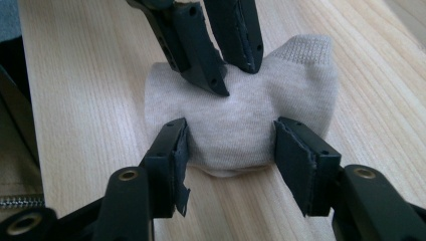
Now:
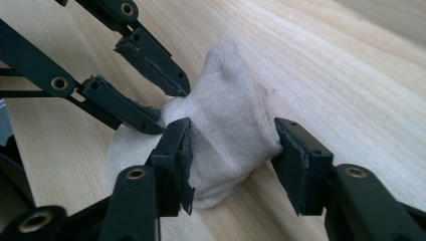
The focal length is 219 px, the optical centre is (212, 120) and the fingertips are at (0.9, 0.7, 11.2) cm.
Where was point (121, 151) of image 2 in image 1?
[162, 100]
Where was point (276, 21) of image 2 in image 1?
[339, 21]
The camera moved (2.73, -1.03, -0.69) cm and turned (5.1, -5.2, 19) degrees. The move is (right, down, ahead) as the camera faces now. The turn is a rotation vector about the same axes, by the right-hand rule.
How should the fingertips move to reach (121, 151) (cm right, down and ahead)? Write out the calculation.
Match in image 1: (162, 100)
Lens distortion: small
Without the rotation = (162, 100) rotated by (-5.1, 5.2, -19) degrees = (182, 133)
Shift in x = 182 - 121 = 61 px
Pixels from centre = 182 - 212 = -30 px
Depth = (focal length * move right - pixels from centre * move ahead) / shift = (219 * 2.73 - (-30) * (-0.69)) / 61 = (597.87 - 20.7) / 61 = 577.17 / 61 = 9.5 cm
Right of the camera = (x - centre x) * depth / focal length = (121 - 212) * 9.5 / 219 = -3.9 cm
Down from the camera = (y - centre y) * depth / focal length = (151 - 120) * 9.5 / 219 = 1.3 cm
Offset = (right, down, depth) - fingertips = (-3.9, 1.3, 9.5) - (0.9, 0.7, 11.2) = (-4.8, 0.6, -1.7) cm
Between the fingers? maybe
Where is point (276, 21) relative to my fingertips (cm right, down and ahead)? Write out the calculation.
Match in image 1: (339, 21)
Lens distortion: small
Without the rotation = (339, 21) rotated by (-5.1, 5.2, -19) degrees = (323, 0)
Shift in x = 323 - 276 = 47 px
Pixels from centre = 323 - 212 = 111 px
Depth = (focal length * move right - pixels from centre * move ahead) / shift = (219 * 2.73 - 111 * (-0.69)) / 47 = (597.87 - (-76.59)) / 47 = 674.46 / 47 = 14.4 cm
Right of the camera = (x - centre x) * depth / focal length = (276 - 212) * 14.4 / 219 = 4.2 cm
Down from the camera = (y - centre y) * depth / focal length = (21 - 120) * 14.4 / 219 = -6.5 cm
Offset = (right, down, depth) - fingertips = (4.2, -6.5, 14.4) - (0.9, 0.7, 11.2) = (3.3, -7.2, 3.2) cm
Between the fingers? no
